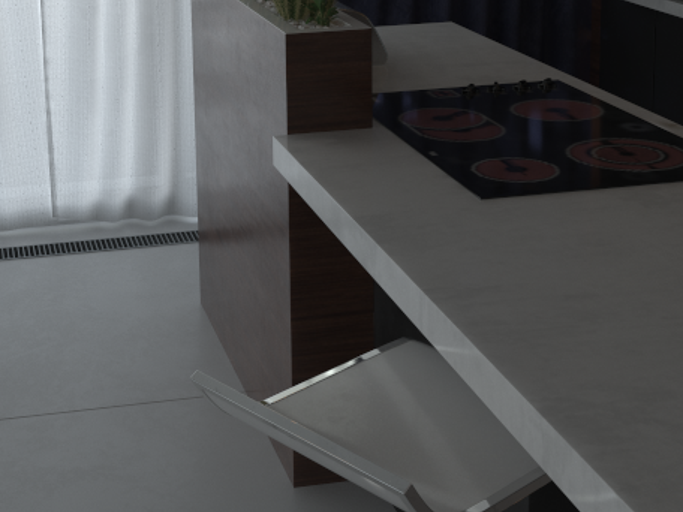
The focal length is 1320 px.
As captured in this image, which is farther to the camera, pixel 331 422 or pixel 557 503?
pixel 557 503

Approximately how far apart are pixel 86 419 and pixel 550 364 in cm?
174

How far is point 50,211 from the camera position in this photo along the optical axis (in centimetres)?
435

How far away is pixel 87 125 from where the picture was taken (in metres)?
4.26

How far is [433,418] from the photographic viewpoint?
1.79 metres

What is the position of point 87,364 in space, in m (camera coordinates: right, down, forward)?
(-0.65, 0.28, 3.42)

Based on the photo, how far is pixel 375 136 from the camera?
2606 mm

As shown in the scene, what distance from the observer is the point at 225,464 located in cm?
297

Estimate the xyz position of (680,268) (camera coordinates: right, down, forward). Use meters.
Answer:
(0.47, 0.01, 1.95)

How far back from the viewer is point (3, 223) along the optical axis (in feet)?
14.1

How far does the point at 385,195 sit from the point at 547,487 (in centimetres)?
51

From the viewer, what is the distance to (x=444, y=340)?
1.80 meters

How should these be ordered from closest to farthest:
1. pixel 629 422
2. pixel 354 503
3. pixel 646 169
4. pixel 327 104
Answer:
1. pixel 629 422
2. pixel 646 169
3. pixel 327 104
4. pixel 354 503

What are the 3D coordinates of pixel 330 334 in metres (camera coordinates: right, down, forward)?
(-0.03, 0.16, 2.80)

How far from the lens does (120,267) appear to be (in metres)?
4.07

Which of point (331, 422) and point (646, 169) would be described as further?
point (646, 169)

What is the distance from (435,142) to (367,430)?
3.00 ft

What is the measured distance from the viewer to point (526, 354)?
65.9 inches

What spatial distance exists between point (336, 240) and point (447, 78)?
0.58 meters

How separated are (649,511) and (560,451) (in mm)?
154

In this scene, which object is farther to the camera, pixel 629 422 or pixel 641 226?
pixel 641 226

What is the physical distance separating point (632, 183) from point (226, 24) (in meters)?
1.16

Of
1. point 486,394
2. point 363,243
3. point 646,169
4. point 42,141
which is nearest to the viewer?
point 486,394
